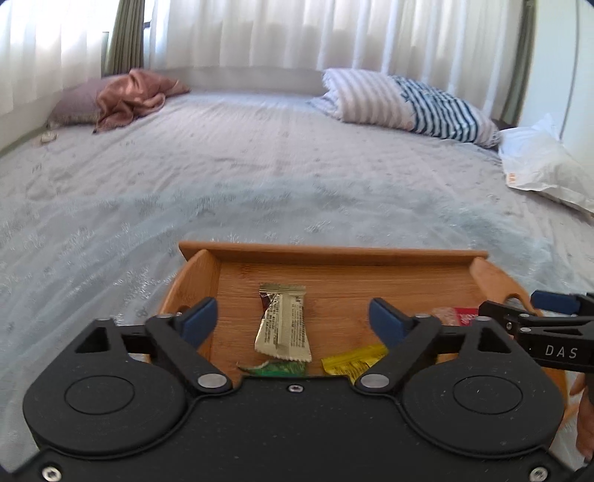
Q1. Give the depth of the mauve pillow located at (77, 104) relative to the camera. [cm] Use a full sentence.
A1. Relative to the camera, the mauve pillow located at (77, 104) sits at a depth of 69.9 cm.

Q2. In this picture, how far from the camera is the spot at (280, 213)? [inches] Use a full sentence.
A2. The camera is separated from the spot at (280, 213) by 13.6 in.

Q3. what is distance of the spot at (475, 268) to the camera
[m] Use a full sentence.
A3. The spot at (475, 268) lies at roughly 0.294 m from the camera.

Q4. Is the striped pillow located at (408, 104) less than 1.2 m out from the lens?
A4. yes

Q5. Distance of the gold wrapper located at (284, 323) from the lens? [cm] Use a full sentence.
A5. The gold wrapper located at (284, 323) is at a depth of 20.1 cm.

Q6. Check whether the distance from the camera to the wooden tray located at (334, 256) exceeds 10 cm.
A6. yes

